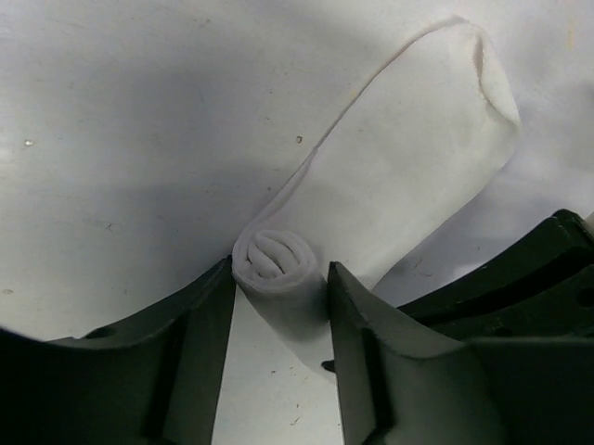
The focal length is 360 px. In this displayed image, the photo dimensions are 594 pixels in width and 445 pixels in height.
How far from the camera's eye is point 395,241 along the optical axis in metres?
0.194

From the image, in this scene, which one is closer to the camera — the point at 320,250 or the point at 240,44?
the point at 240,44

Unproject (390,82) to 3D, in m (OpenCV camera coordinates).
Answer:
(0.040, -0.061, 0.153)

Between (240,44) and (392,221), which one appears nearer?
(240,44)

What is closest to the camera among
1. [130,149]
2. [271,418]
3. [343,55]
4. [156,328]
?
[156,328]

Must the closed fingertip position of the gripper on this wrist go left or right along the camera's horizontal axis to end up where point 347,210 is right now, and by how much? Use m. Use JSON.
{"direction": "right", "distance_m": 0.030}

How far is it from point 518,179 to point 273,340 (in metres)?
0.194

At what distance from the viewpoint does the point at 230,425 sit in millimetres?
199

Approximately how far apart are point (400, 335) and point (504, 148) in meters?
0.172

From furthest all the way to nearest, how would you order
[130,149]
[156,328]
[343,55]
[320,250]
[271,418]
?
1. [271,418]
2. [320,250]
3. [343,55]
4. [130,149]
5. [156,328]

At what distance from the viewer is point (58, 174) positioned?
0.352 ft

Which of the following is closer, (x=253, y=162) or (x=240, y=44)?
(x=240, y=44)

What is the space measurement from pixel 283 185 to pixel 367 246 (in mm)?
60

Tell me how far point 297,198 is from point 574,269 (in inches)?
4.60

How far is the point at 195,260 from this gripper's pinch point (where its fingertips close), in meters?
0.034

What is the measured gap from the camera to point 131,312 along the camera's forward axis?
0.139m

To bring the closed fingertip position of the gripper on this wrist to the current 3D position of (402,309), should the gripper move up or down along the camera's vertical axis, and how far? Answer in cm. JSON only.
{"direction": "down", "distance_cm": 2.4}

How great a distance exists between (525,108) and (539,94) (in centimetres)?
1.3

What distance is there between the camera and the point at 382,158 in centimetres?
16.6

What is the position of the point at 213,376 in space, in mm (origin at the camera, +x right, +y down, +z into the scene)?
(-25, 45, 107)

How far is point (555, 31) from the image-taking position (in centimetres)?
19.6

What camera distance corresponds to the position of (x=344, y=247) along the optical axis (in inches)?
7.03

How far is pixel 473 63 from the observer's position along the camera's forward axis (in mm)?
168

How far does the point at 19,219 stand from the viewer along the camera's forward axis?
0.351 feet

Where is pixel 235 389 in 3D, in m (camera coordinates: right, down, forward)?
(-0.031, 0.086, 0.189)

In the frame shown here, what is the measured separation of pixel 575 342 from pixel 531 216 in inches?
11.40

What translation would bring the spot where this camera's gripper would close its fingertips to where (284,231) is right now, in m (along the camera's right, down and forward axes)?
(0.001, -0.015, 0.003)
